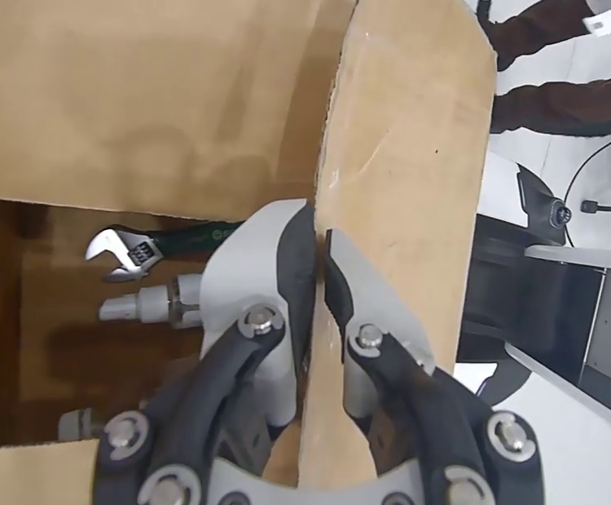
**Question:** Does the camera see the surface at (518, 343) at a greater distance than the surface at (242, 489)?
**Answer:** yes

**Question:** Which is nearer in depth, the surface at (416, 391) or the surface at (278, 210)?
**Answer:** the surface at (416, 391)

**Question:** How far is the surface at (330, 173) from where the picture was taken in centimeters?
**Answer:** 13.3 cm

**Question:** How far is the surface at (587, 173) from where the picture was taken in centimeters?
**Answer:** 145.2 cm

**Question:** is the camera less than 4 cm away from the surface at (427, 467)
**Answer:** no

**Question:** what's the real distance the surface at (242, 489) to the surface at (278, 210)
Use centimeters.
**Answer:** 7.6 cm

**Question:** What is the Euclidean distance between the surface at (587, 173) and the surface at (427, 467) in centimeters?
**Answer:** 179.9 cm

